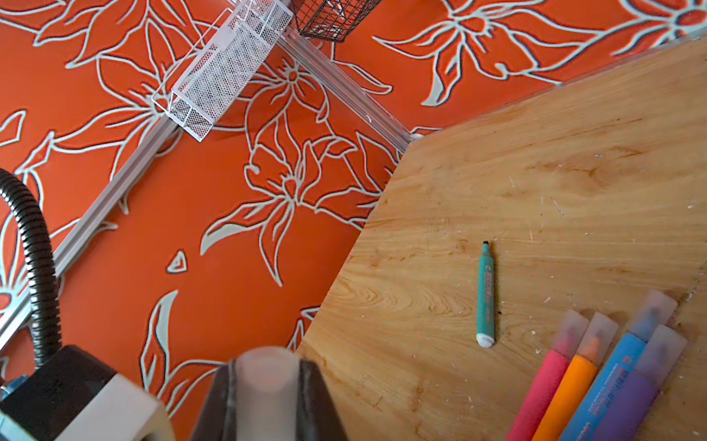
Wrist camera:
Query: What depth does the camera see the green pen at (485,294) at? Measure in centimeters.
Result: Estimated at 47.0cm.
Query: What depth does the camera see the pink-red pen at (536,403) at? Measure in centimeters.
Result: Estimated at 36.9cm.
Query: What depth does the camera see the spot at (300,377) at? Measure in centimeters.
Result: Estimated at 9.1cm.
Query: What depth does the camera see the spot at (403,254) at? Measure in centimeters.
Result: Estimated at 65.9cm.
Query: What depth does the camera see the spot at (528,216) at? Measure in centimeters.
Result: Estimated at 50.7cm.
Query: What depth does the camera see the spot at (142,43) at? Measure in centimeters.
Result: Estimated at 68.0cm.
